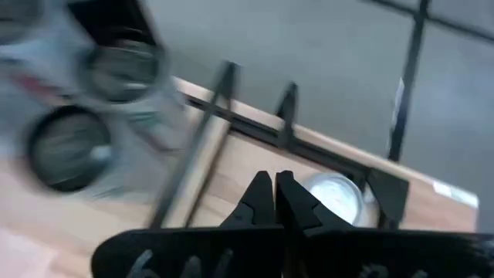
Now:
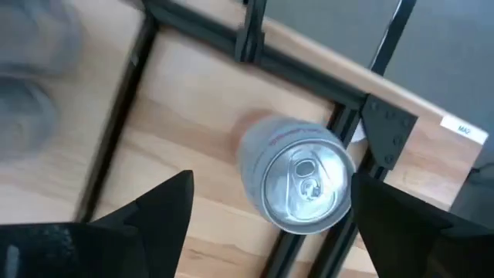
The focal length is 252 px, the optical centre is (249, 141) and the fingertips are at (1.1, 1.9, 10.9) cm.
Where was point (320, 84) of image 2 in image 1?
[335, 162]
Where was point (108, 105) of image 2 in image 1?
[203, 174]
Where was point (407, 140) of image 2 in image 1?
[407, 200]
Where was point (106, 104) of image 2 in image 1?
[202, 174]
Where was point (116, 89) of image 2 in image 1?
[208, 165]
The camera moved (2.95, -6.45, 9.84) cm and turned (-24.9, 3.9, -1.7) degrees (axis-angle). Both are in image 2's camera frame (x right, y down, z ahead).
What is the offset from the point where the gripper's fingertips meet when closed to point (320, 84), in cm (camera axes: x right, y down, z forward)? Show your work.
In image 1: (335, 162)
Lens distortion: small
Without the rotation = (335, 162) rotated by (24.9, -3.9, 1.7) degrees = (321, 52)
Shift in y = 52 − 84 = -32 px
Pixels from centre = 52 − 141 = -89 px
Depth = (focal length × move down − pixels from centre × move ahead) / shift = (252 × (-6.45) − (-89) × 9.84) / (-32) = (-1625.4 − (-875.76)) / (-32) = -749.64 / (-32) = 23.4 cm
Right of the camera = (x − centre x) × depth / focal length = (320 − 249) × 23.4 / 252 = 6.6 cm
Down from the camera = (y − centre y) × depth / focal length = (84 − 141) × 23.4 / 252 = -5.3 cm
From the fingertips = (right, down, depth) − fingertips = (6.6, -5.3, 23.4) − (1.1, 1.9, 10.9) = (5.5, -7.2, 12.5) cm
Between the fingers? no
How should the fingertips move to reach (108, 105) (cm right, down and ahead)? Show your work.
In image 1: (203, 174)
Lens distortion: small
Without the rotation = (203, 174) rotated by (24.9, -3.9, 1.7) degrees = (183, 60)
Shift in x = 183 − 108 = 75 px
Pixels from centre = 183 − 249 = -66 px
Depth = (focal length × move right − pixels from centre × move ahead) / shift = (252 × 2.95 − (-66) × 9.84) / 75 = (743.4 − (-649.44)) / 75 = 1392.84 / 75 = 18.6 cm
Right of the camera ≈ -10.6 cm
Down from the camera ≈ -2.7 cm
From the fingertips = (right, down, depth) − fingertips = (-10.6, -2.7, 18.6) − (1.1, 1.9, 10.9) = (-11.7, -4.6, 7.7) cm
Between the fingers? no
